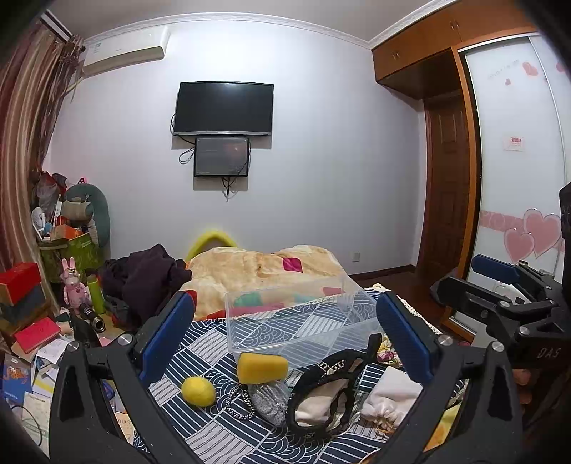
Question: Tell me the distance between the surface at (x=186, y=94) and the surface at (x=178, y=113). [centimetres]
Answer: 16.0 cm

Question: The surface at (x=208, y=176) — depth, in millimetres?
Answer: 1497 mm

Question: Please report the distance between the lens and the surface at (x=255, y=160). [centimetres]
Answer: 161.5 cm

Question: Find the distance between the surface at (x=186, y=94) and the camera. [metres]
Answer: 1.287 m

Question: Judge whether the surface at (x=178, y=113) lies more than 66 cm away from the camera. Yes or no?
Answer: Yes

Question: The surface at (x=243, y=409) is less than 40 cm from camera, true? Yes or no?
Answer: Yes

